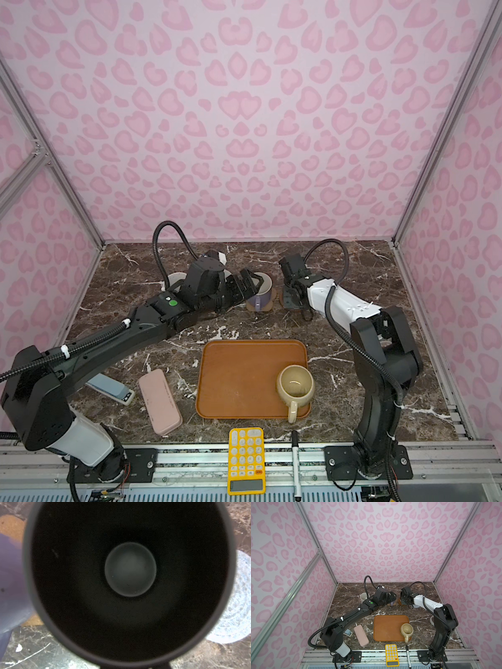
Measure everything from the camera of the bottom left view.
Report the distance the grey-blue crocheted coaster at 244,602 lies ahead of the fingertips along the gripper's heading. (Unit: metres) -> 0.068
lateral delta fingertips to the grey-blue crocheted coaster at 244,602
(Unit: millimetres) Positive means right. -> 136
